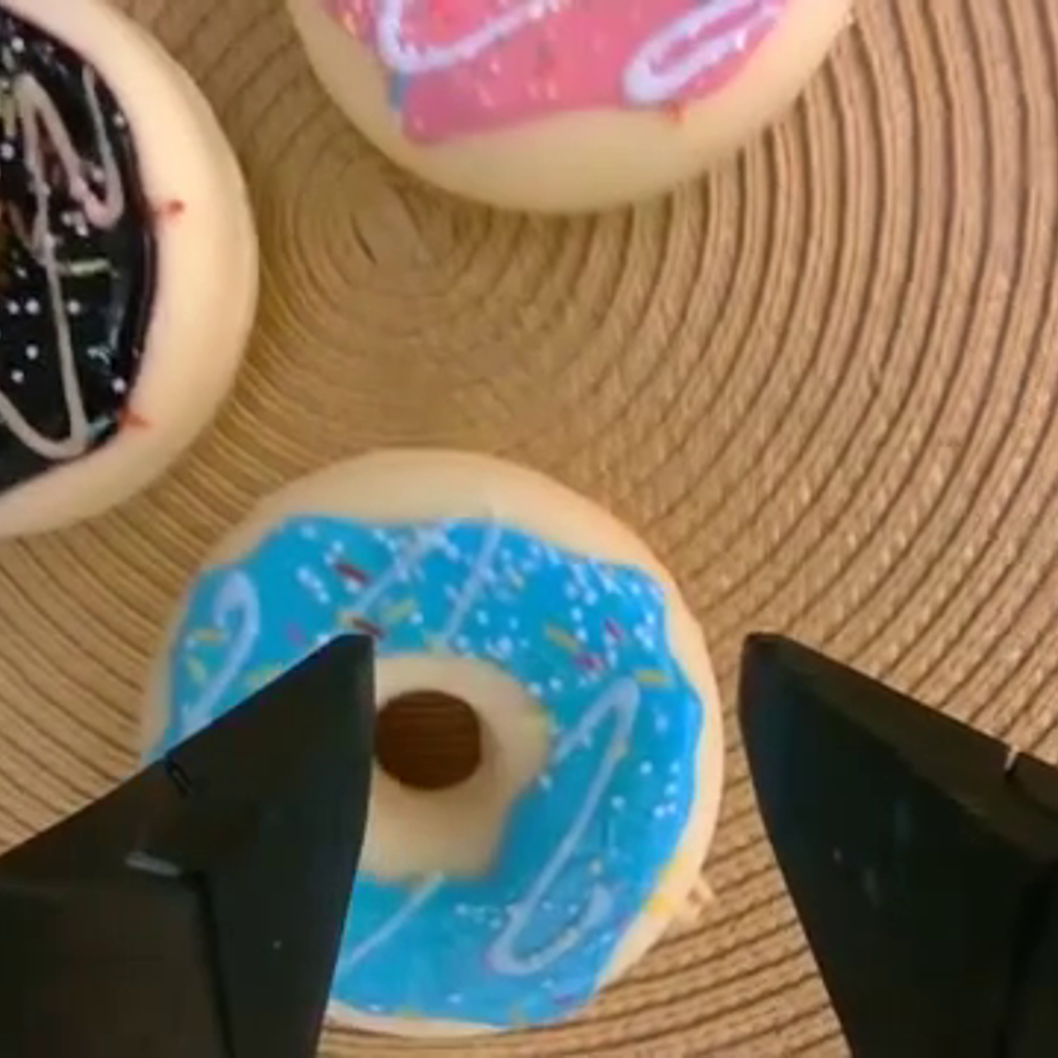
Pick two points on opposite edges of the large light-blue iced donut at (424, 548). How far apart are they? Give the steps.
Real size: about 7.5 cm
Edge pixels: (287, 488), (621, 968)
Size in the image = sqrt((621 - 287)^2 + (968 - 488)^2) = 585 px
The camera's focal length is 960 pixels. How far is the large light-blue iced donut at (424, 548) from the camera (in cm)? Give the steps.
Distance from the camera = focal length * real size / size in the image = 960 * 7.5 / 585 = 12.3 cm
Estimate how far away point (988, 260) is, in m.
0.14
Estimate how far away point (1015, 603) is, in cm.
14.4
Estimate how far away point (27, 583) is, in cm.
15.3
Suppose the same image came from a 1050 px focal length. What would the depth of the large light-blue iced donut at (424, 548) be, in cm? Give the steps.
Distance from the camera = focal length * real size / size in the image = 1050 * 7.5 / 585 = 13.5 cm
